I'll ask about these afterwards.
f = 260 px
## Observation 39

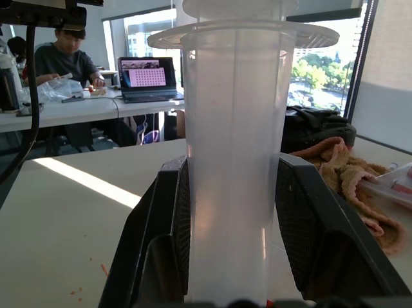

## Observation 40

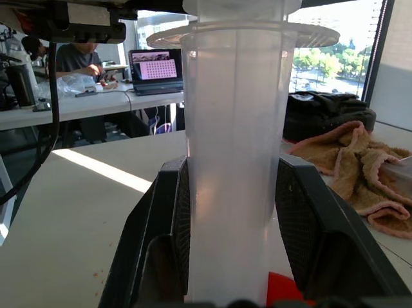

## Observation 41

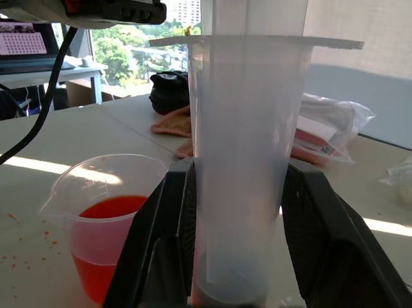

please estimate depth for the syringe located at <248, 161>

approx. 79 mm

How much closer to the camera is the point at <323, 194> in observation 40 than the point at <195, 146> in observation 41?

21 mm

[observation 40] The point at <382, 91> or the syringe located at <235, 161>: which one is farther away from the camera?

the point at <382, 91>

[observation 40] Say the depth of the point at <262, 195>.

approx. 88 mm

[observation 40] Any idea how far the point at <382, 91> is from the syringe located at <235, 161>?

approx. 977 mm

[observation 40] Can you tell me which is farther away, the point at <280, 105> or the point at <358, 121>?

the point at <358, 121>

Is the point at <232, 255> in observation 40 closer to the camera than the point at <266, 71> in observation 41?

nope

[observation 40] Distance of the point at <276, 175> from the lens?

approx. 92 mm

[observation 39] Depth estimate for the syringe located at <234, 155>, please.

approx. 83 mm

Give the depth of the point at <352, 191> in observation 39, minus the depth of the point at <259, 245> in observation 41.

257 mm

